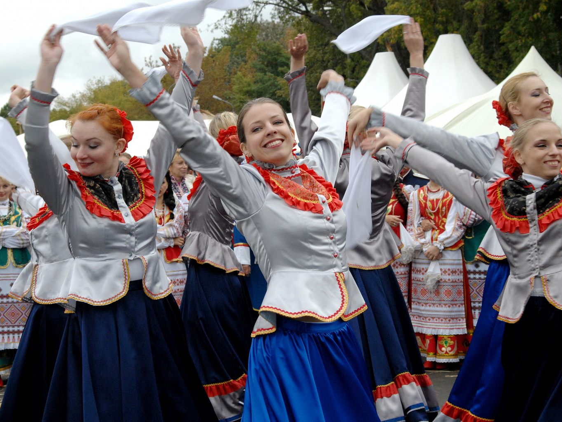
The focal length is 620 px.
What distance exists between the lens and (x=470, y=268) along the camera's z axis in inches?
255

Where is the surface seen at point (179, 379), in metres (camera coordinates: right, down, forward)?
(-0.52, 0.86, 3.13)

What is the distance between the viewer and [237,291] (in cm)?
475

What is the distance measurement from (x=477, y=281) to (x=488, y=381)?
305 cm

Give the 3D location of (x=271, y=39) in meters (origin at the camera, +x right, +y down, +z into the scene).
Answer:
(-0.69, -13.07, 46.95)

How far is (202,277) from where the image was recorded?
4731 mm

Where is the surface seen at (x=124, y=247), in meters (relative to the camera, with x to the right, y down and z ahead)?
(-0.79, 0.18, 3.11)

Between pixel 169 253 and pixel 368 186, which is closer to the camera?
pixel 368 186

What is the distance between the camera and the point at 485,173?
3661 millimetres

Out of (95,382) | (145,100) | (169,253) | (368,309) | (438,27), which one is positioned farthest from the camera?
(438,27)

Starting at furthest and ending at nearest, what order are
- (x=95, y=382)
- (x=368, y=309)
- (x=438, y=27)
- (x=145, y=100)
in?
(x=438, y=27), (x=368, y=309), (x=95, y=382), (x=145, y=100)

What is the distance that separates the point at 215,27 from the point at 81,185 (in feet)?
78.1

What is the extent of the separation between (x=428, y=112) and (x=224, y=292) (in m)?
8.71

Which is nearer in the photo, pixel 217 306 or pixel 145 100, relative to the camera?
pixel 145 100

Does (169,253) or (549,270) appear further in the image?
(169,253)

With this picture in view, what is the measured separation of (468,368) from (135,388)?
2.02 metres

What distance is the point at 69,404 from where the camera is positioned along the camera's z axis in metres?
2.89

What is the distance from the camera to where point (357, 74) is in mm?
22729

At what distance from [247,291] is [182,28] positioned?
224 centimetres

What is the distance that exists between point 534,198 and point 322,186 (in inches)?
41.6

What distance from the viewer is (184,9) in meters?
2.39

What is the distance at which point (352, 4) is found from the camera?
1964 centimetres

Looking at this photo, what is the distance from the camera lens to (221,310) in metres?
4.63
